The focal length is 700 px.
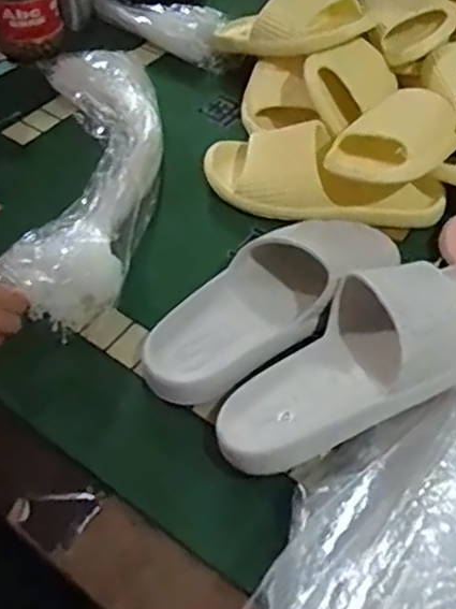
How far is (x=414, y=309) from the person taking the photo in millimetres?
554

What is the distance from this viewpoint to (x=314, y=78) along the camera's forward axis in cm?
73.3

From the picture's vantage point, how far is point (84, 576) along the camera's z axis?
51.3 centimetres

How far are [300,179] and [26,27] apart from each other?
420mm

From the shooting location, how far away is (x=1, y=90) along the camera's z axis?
2.717 feet

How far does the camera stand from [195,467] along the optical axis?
55.1 cm

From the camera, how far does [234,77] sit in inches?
33.06

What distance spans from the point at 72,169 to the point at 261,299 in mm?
291

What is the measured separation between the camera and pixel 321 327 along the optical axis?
59.6 cm

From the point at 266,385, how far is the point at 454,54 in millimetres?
425

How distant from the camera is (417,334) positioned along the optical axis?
542 mm

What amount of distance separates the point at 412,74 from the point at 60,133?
411 mm

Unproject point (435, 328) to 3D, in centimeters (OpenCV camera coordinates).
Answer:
(16.0, 1.6, 54.4)

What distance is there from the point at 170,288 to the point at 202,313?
0.11 m

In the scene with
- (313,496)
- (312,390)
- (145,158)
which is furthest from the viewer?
(145,158)

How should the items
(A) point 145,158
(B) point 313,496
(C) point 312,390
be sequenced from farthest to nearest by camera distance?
(A) point 145,158 > (C) point 312,390 > (B) point 313,496

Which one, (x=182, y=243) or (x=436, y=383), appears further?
(x=182, y=243)

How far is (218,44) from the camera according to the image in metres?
0.87

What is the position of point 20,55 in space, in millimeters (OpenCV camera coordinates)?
(-269, -323, 867)

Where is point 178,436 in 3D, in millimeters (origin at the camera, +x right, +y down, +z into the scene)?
(-37, 97, 560)

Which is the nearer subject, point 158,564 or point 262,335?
point 158,564

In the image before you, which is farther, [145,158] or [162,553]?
[145,158]

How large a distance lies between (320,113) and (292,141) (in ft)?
0.16
